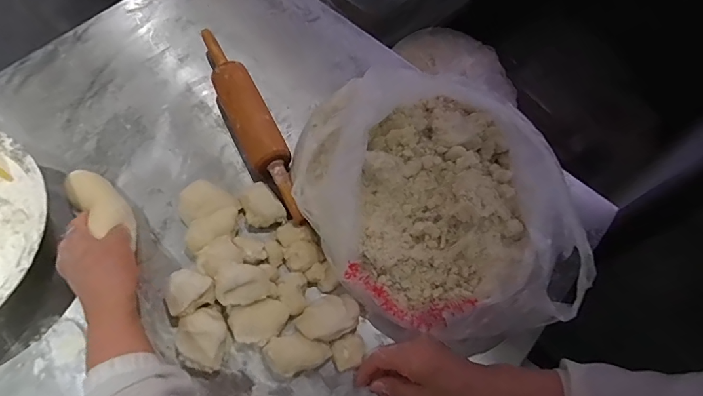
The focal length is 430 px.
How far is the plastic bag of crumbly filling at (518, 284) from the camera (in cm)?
53.6
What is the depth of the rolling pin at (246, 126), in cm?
59.4
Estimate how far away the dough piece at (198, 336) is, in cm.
48.2
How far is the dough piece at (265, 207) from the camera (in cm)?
53.9
